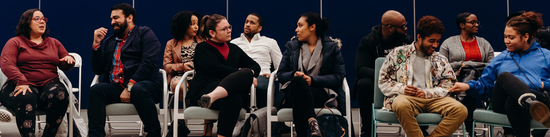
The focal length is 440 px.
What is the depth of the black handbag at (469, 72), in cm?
357.8
